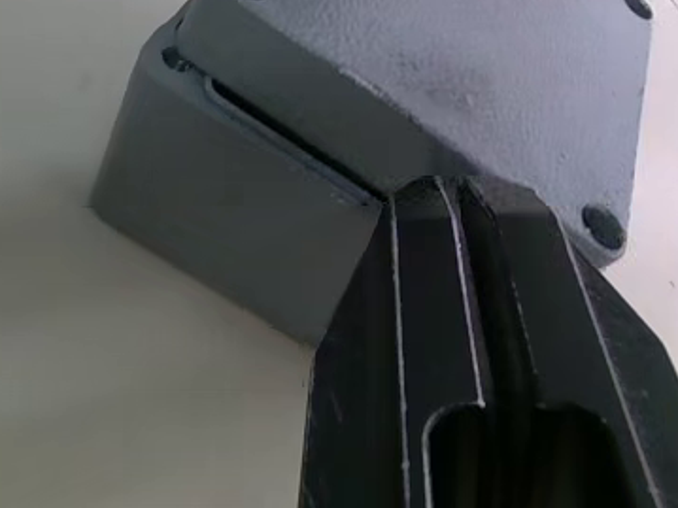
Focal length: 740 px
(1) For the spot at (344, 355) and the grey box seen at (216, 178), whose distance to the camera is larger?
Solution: the grey box seen at (216, 178)
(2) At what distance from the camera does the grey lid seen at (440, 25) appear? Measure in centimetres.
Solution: 11.2 cm
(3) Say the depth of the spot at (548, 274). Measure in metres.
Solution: 0.073 m
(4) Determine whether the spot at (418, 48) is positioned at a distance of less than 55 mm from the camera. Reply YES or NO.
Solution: NO
